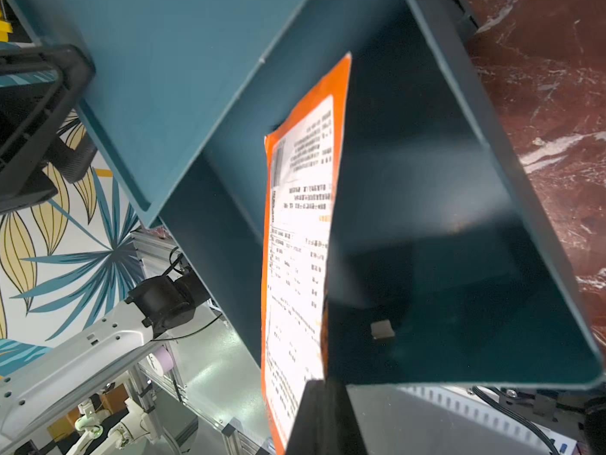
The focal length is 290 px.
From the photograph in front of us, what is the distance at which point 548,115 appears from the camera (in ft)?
0.729

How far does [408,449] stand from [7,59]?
589 mm

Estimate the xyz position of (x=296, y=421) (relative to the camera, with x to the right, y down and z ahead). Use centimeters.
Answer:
(-0.1, 4.6, 7.5)

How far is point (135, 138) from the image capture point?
16.7 centimetres

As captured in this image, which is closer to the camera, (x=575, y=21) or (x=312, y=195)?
(x=312, y=195)

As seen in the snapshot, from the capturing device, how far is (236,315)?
0.215 m

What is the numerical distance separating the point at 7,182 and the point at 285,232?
0.150m

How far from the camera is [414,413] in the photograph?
0.416 meters

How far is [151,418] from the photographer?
1.260m

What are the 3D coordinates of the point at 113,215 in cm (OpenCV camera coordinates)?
(-46.4, -2.7, 75.0)

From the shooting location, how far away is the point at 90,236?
71.7cm

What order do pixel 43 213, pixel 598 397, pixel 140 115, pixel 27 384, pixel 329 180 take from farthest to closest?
pixel 43 213 → pixel 27 384 → pixel 598 397 → pixel 140 115 → pixel 329 180

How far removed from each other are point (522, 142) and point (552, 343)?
19.9 cm

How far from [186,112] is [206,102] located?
16 millimetres

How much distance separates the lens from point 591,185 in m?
0.220

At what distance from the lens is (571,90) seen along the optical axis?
8.25 inches

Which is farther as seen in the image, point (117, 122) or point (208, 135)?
point (117, 122)

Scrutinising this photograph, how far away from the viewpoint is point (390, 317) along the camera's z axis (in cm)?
18.0

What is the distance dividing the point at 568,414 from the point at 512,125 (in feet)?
0.869

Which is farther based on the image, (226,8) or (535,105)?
(535,105)

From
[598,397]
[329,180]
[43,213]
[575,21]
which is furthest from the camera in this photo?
[43,213]

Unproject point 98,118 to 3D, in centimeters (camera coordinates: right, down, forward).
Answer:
(-12.2, -6.1, 18.4)

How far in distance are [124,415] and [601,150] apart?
1668mm
